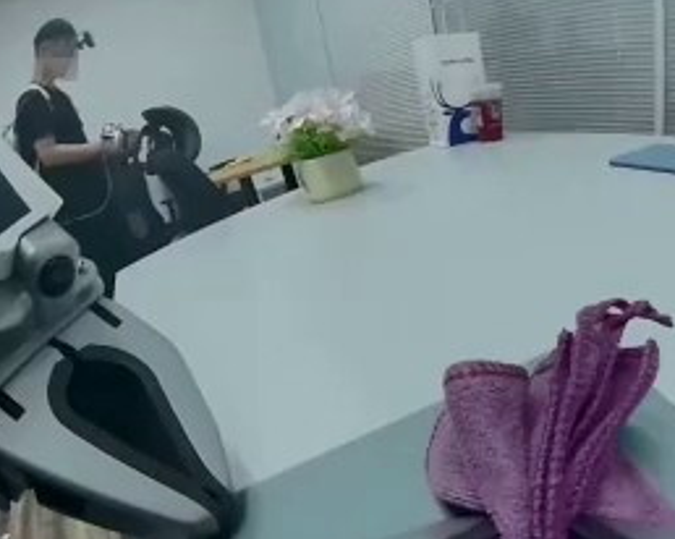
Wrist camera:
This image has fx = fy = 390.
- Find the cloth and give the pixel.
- (550,459)
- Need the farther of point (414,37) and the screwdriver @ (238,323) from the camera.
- not visible
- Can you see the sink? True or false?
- false
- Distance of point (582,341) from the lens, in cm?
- around 9.3 cm
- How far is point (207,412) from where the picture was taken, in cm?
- around 19.2 cm
